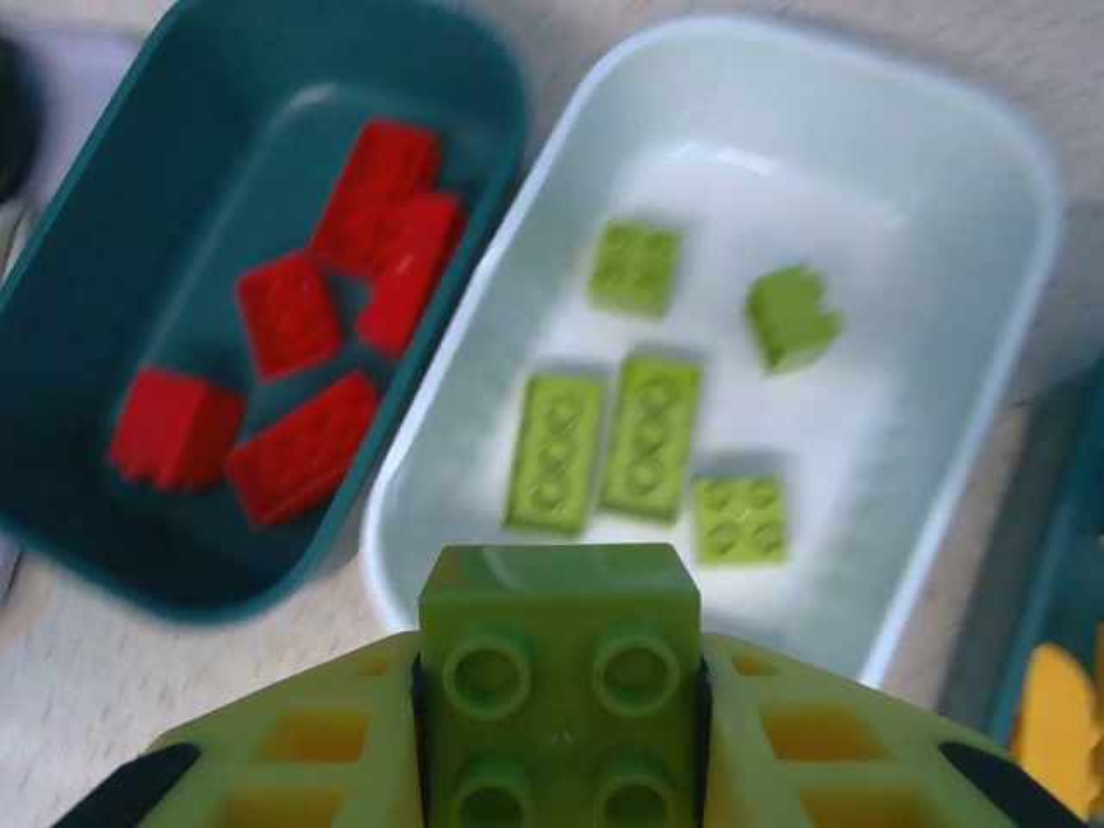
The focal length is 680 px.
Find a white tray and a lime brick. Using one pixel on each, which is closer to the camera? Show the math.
White tray: at (897, 190), depth ≈ 26.0 cm
Lime brick: at (561, 637), depth ≈ 7.5 cm
Comparison: 7.5 < 26.0
Closer to the camera: lime brick
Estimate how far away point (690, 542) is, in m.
0.261
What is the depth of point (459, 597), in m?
0.076
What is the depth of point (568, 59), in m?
0.316
